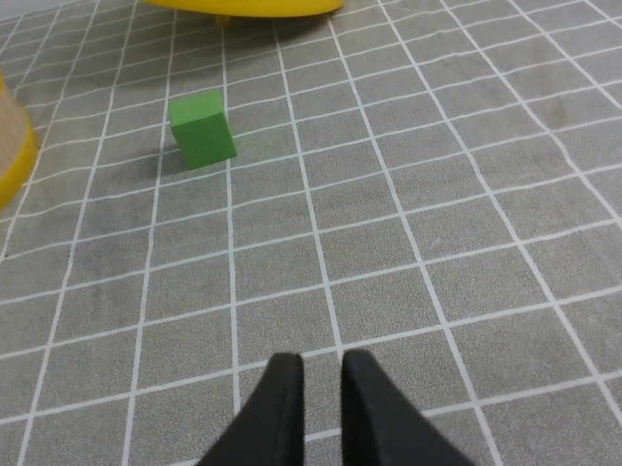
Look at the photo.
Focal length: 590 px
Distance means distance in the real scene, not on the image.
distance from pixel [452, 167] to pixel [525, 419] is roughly 165 mm
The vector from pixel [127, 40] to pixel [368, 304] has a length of 426 mm.
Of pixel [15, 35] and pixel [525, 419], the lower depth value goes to pixel [525, 419].
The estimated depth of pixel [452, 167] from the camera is 351 mm.
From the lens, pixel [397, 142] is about 380 mm away.
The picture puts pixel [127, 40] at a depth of 578 mm.
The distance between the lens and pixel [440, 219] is 319 mm.
